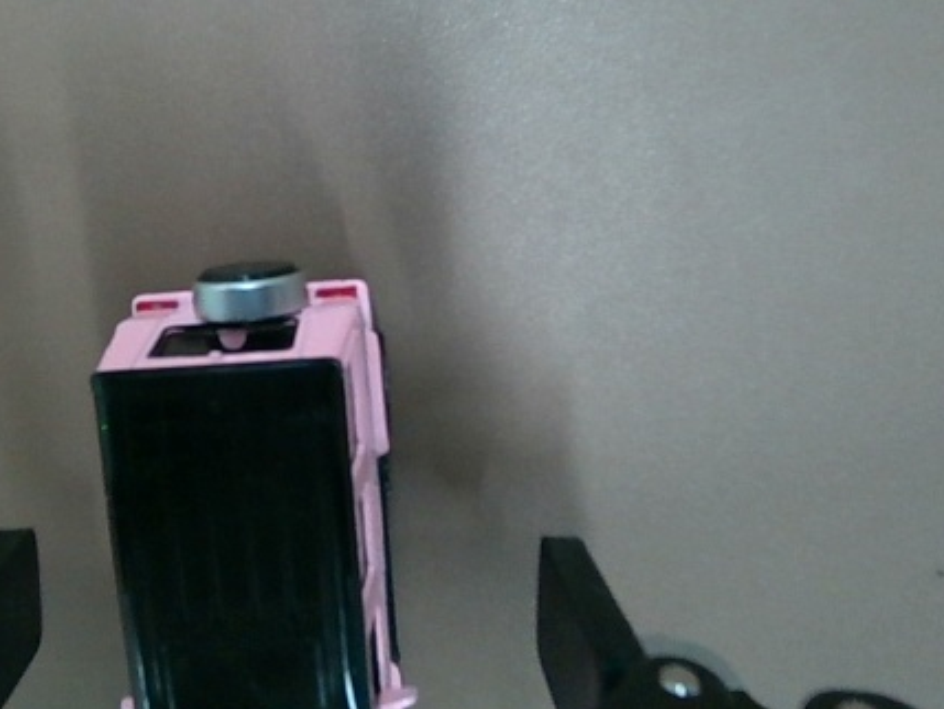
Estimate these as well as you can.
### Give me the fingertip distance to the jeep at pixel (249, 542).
29 mm

